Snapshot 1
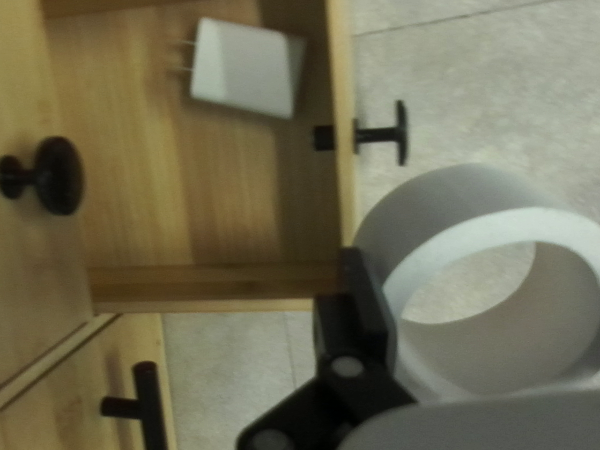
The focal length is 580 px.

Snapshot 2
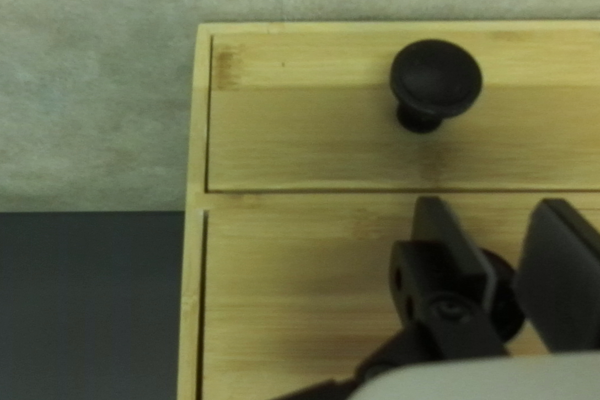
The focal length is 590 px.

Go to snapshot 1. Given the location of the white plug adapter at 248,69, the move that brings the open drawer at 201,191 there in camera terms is 29 millimeters to the right, 53 millimeters up and 45 millimeters back.
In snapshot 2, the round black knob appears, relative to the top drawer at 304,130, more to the right.
